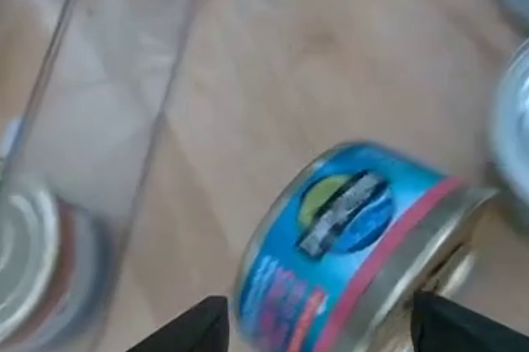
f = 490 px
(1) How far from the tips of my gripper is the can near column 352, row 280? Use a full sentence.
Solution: The gap from the gripper tips to the can near column 352, row 280 is around 13 millimeters.
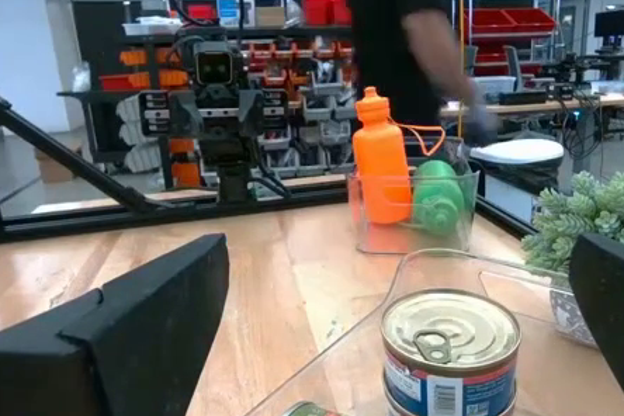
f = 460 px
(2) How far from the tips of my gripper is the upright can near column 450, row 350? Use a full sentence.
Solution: The gap from the gripper tips to the upright can near column 450, row 350 is around 172 millimeters.
